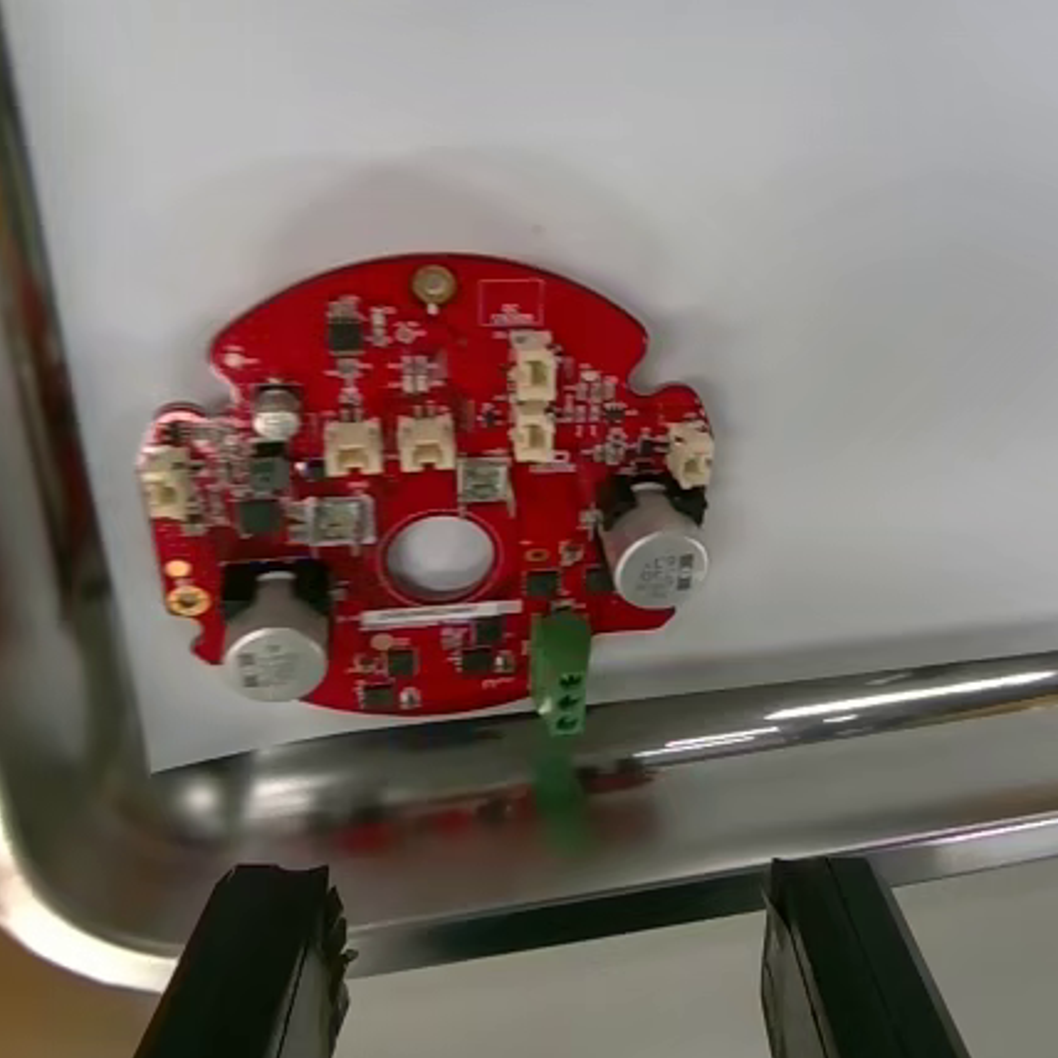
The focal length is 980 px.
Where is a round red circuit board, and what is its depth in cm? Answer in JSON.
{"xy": [423, 485], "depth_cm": 15.8}
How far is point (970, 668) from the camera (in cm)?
20.2
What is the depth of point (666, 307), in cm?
16.5
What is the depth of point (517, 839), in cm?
17.7
